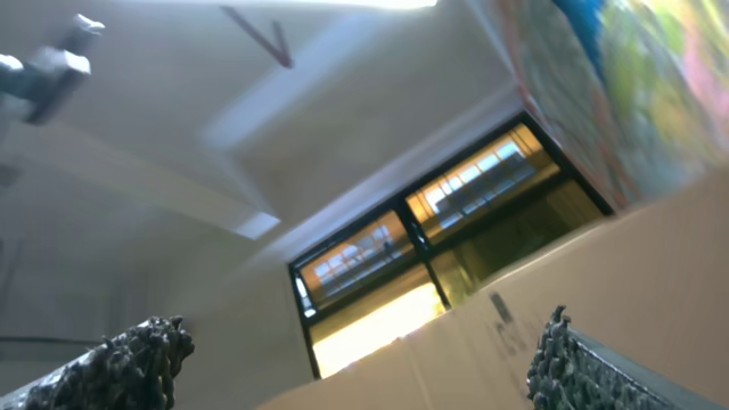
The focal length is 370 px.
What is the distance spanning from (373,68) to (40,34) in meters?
1.91

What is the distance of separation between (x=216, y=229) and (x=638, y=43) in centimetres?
332.6

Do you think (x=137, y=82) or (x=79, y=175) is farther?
(x=137, y=82)

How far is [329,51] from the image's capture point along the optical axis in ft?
7.98

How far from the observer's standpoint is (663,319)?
644 millimetres

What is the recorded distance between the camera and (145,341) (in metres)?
0.08

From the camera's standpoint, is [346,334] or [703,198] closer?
[703,198]

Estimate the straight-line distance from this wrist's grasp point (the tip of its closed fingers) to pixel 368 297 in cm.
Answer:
322.4

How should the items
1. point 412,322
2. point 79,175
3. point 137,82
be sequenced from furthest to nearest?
point 412,322
point 137,82
point 79,175

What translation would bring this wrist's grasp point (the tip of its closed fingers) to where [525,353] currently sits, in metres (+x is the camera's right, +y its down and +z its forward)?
(0.333, 0.269, 0.647)

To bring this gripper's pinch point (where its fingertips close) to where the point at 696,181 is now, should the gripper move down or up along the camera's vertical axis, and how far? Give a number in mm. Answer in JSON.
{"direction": "up", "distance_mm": 76}

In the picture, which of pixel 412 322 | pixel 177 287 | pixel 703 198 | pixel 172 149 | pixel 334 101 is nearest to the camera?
pixel 703 198

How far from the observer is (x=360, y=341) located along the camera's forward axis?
3.10 metres

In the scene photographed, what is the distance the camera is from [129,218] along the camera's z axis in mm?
3031

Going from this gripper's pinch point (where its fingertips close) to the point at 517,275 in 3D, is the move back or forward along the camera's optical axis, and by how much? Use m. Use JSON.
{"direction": "forward", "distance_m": 0.714}

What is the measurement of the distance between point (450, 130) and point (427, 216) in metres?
0.76

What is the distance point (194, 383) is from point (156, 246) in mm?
1316

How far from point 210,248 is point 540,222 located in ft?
9.55

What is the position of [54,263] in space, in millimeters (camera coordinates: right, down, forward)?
(-2602, 511, 3100)

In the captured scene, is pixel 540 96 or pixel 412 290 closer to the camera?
pixel 540 96

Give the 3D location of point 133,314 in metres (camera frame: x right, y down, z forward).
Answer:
(-2.242, 1.100, 3.616)

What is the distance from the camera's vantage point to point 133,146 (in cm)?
217.1

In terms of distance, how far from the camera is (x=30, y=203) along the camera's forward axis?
2591 millimetres

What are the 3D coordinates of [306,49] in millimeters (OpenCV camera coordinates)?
(-350, -996, 2385)

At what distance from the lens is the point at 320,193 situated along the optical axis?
10.233ft

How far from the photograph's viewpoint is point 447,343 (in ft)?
2.74

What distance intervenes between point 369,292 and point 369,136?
1.34 meters
